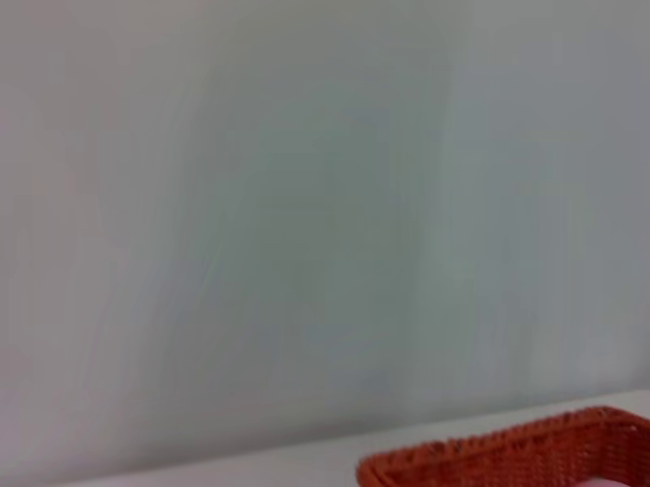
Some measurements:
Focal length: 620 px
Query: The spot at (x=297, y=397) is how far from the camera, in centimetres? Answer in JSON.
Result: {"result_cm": 55.3}
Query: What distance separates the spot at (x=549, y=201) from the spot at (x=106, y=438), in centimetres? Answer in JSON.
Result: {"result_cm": 48.6}
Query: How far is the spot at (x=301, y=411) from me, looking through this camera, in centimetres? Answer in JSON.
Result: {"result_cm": 55.9}
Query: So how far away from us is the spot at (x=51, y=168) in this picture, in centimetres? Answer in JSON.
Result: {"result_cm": 40.7}
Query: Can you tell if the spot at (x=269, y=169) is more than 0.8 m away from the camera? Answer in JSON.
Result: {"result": false}
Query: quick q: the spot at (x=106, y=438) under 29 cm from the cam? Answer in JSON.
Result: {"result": false}
